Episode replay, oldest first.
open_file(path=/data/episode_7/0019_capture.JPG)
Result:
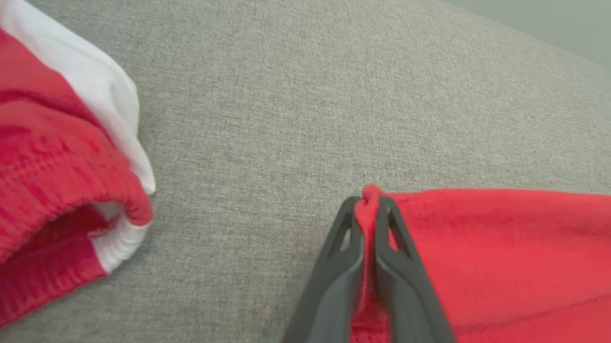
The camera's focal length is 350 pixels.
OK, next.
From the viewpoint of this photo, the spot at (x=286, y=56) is eighteen centimetres away.
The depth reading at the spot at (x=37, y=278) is ten centimetres.
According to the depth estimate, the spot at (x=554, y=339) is thirteen centimetres from the camera.
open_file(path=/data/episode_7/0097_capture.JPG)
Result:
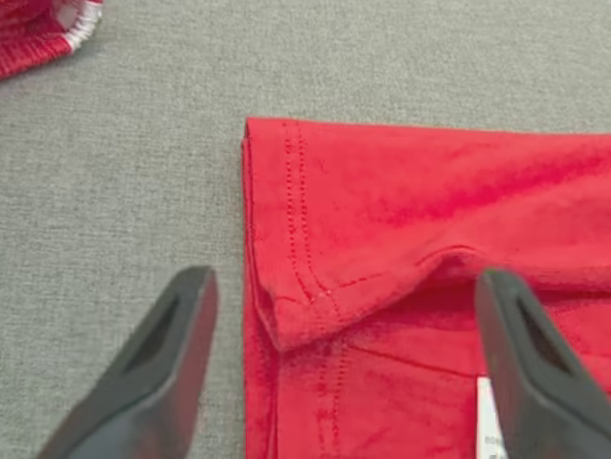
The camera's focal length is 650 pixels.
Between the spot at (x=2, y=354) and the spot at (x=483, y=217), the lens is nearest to the spot at (x=2, y=354).
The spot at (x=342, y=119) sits twenty-five centimetres from the camera.
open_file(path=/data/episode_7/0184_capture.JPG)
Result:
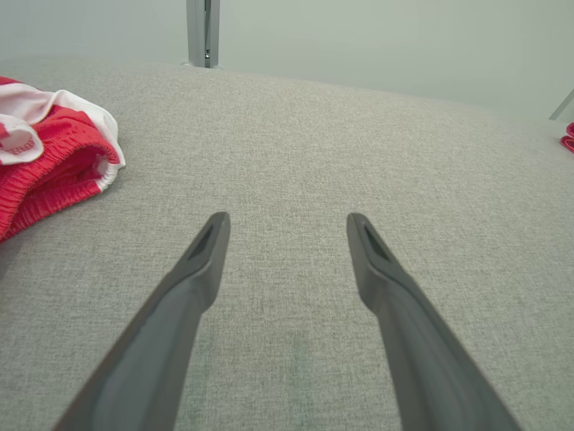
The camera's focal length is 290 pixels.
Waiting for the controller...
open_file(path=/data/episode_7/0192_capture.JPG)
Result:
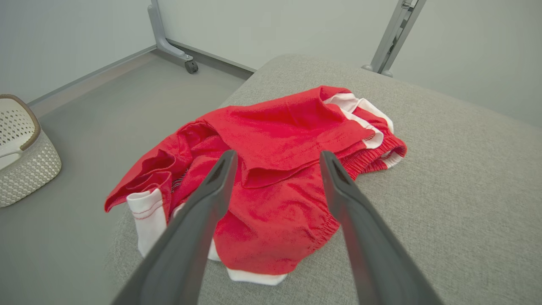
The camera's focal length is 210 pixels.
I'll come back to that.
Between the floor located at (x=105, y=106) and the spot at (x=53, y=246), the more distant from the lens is the floor located at (x=105, y=106).
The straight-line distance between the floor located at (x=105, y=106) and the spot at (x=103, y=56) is nineteen centimetres.
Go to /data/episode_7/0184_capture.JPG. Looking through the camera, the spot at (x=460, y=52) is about sixty-six centimetres away.
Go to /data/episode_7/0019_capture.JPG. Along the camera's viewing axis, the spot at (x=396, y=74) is twenty centimetres out.
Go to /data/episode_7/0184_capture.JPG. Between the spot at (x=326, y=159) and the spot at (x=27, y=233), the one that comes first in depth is the spot at (x=27, y=233).
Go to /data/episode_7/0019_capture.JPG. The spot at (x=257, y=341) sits eleven centimetres from the camera.
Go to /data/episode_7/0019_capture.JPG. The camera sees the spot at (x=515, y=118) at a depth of twenty centimetres.
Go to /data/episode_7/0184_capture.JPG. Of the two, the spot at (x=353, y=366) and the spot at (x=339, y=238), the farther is the spot at (x=339, y=238).
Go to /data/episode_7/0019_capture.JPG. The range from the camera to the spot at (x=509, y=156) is eighteen centimetres.
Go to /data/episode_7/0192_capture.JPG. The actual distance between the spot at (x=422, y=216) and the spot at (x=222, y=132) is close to twenty-two centimetres.
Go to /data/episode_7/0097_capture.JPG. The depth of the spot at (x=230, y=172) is twenty-three centimetres.
